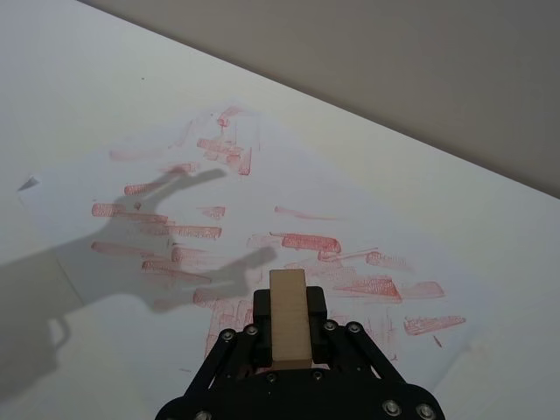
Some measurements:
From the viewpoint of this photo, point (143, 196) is 25.9 cm away.
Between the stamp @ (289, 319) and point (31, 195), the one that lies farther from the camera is point (31, 195).
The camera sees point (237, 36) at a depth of 39.5 cm.
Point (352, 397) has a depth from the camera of 10.1 cm.
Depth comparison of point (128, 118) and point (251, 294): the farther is point (128, 118).
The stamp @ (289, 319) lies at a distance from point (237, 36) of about 35.3 cm.
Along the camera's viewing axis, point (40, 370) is 17.9 cm out.
